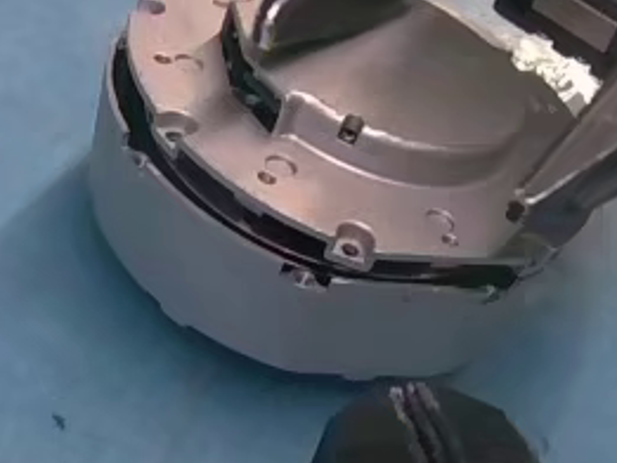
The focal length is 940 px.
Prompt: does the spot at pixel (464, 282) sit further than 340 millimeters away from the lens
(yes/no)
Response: No

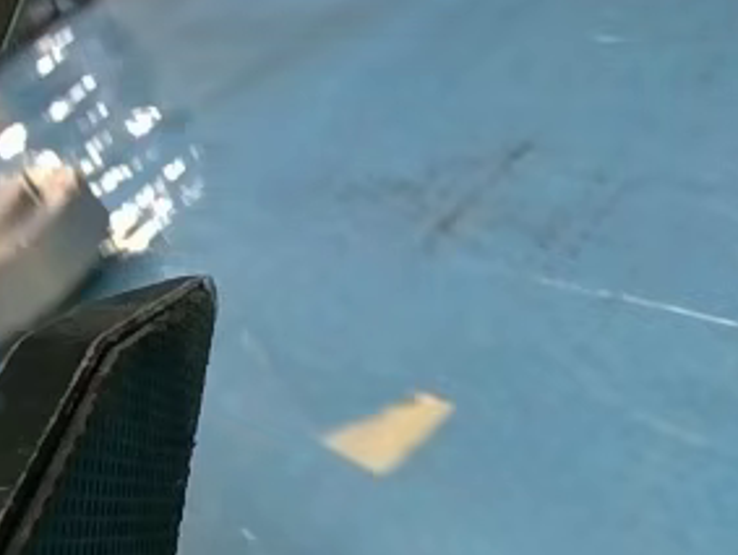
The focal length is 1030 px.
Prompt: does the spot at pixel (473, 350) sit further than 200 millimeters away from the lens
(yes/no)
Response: Yes

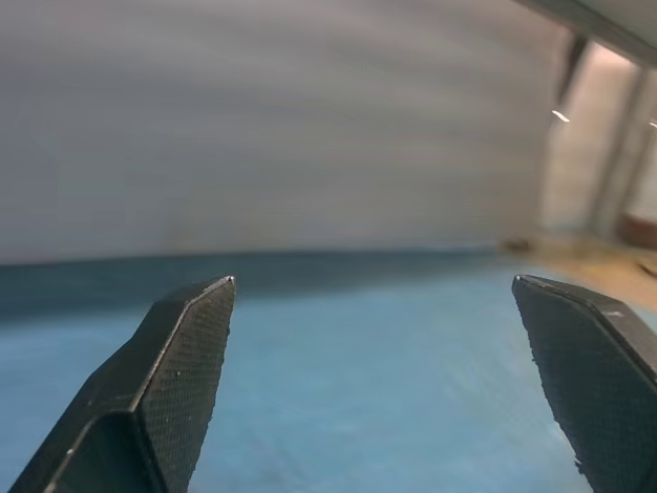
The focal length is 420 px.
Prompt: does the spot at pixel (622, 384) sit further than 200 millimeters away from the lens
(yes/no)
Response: No

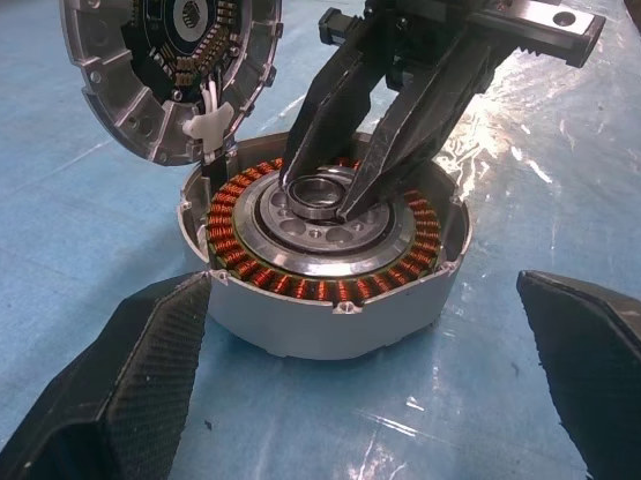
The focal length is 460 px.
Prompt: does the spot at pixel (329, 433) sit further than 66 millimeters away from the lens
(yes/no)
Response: Yes

